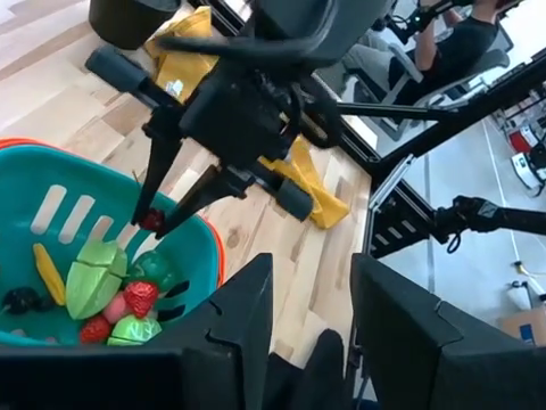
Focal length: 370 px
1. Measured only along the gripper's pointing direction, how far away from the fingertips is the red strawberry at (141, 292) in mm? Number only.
208
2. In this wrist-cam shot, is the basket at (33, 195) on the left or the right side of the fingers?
left
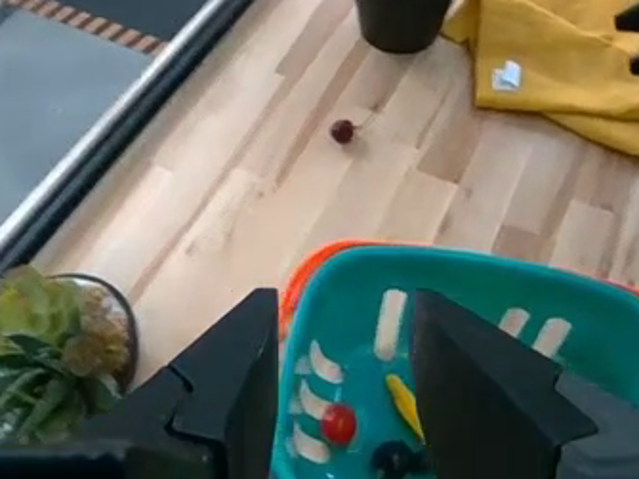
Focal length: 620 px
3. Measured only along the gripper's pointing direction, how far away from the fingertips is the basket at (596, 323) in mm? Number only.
236
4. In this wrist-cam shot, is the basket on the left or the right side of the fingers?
right
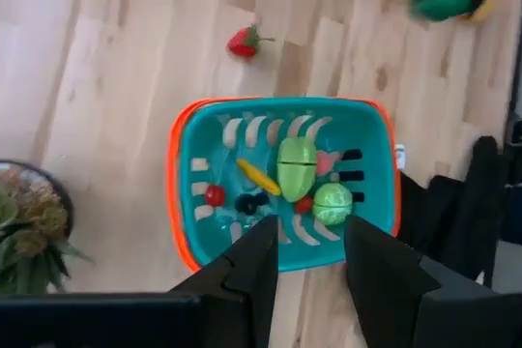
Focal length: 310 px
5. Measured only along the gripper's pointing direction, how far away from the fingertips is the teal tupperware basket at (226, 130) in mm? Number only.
272
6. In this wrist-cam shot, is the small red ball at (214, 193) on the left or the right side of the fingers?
left
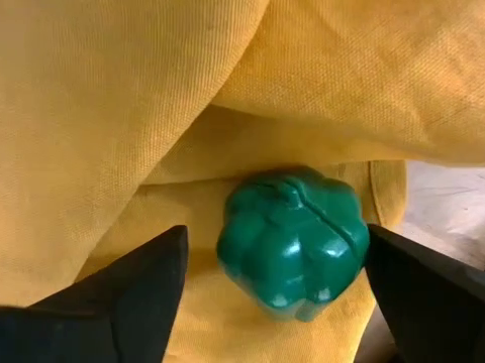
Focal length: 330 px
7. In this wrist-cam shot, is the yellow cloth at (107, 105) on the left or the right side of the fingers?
left
